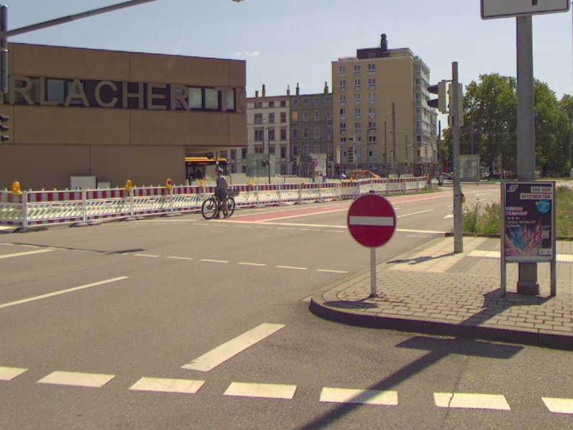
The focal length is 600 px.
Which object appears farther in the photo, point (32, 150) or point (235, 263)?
point (32, 150)

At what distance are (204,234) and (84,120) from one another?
63.4 feet

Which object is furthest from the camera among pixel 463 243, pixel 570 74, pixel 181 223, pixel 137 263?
pixel 570 74

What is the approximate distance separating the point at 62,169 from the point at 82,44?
19.9 feet

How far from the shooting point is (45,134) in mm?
29374

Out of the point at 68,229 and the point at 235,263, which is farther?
the point at 68,229

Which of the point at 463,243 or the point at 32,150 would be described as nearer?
the point at 463,243

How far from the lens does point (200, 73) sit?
32.4 metres

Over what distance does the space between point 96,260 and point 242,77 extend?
2511cm

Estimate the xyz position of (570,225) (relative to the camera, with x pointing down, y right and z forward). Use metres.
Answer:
(0.22, 6.61, 13.85)

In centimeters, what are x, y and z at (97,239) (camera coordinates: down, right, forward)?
(46, -382, 1233)

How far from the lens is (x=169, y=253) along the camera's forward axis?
1061cm

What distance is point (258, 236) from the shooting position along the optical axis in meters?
13.0

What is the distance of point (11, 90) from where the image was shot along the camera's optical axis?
28.6 metres

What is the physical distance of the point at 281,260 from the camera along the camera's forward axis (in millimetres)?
9663

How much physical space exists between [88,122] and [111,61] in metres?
3.24

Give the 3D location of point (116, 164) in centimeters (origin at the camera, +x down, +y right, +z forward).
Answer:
(-254, -872, 3086)

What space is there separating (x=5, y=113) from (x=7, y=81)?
146 centimetres

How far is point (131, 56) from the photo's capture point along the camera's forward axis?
101 ft

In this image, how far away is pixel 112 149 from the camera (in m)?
30.7

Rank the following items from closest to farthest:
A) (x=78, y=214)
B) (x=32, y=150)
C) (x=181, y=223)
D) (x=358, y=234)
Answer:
(x=358, y=234), (x=181, y=223), (x=78, y=214), (x=32, y=150)

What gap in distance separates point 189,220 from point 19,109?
1641 centimetres

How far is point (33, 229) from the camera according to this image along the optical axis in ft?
48.1
